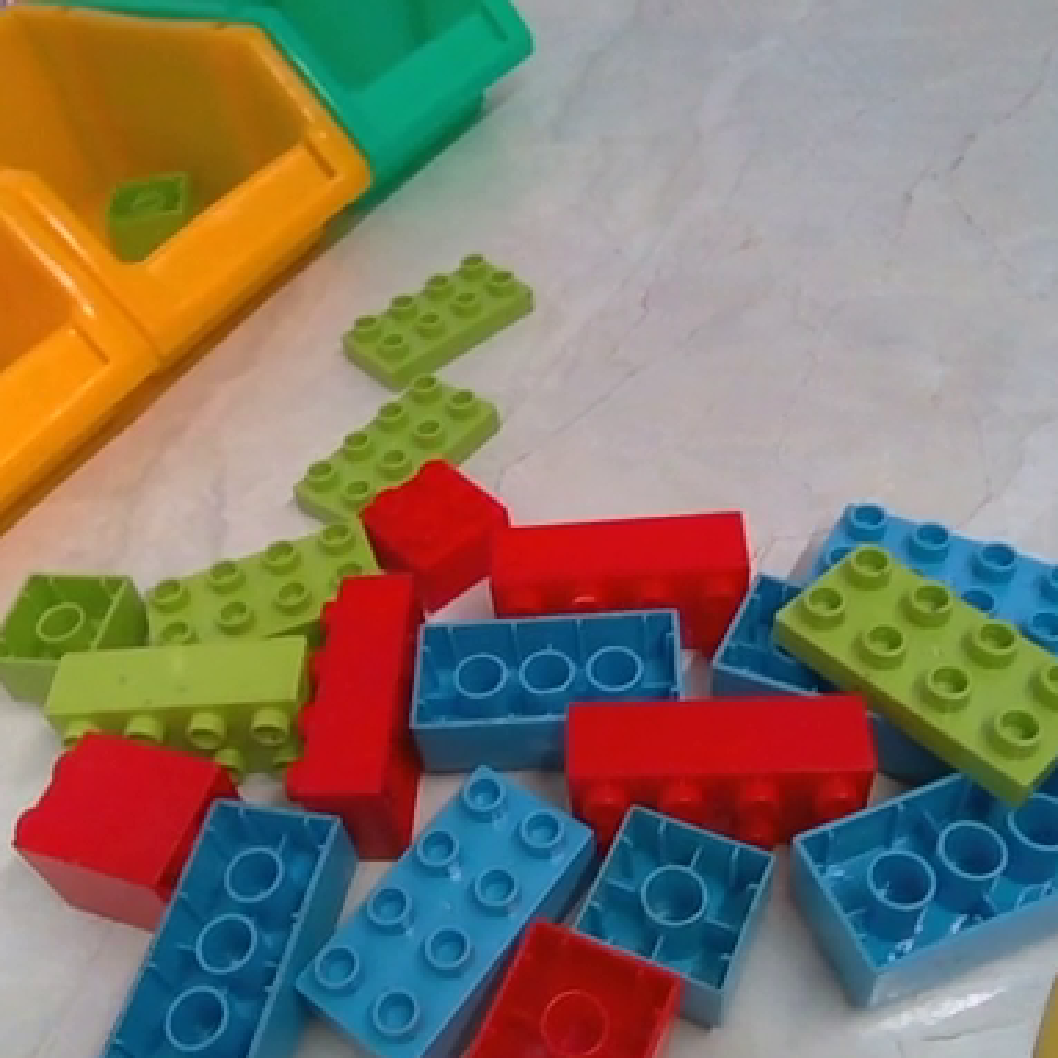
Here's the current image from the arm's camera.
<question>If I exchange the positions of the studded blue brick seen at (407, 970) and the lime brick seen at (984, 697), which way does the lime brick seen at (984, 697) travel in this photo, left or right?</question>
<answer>left</answer>
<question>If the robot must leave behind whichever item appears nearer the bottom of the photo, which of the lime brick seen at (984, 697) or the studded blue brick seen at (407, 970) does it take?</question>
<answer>the lime brick</answer>
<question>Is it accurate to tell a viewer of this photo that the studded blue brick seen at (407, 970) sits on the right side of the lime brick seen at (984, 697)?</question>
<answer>no</answer>
